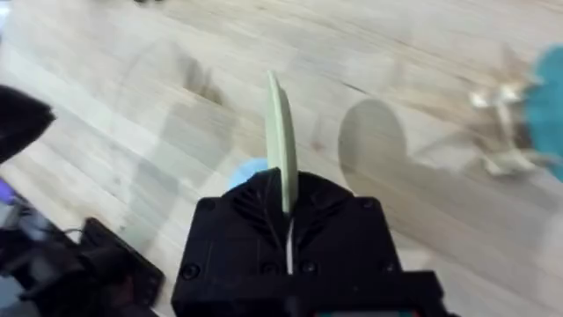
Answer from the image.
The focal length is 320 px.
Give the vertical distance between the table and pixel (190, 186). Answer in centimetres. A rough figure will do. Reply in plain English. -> Measured up from the table, pixel (190, 186) is at 0 centimeters.
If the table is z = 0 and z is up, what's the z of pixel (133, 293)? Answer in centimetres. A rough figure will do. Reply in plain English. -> Relative to the table, the height of pixel (133, 293) is 2 centimeters.
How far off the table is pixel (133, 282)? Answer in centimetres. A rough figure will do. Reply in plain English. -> Relative to the table, the height of pixel (133, 282) is 2 centimeters.
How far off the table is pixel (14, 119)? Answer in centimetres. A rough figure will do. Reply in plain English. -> Pixel (14, 119) is 25 centimeters above the table.
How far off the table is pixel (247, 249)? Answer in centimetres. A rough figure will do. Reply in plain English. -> Pixel (247, 249) is 30 centimeters above the table.
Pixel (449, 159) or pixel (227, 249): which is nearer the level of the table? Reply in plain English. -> The one that's lower is pixel (449, 159).
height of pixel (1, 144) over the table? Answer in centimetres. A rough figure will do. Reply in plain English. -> Pixel (1, 144) is 26 centimeters above the table.
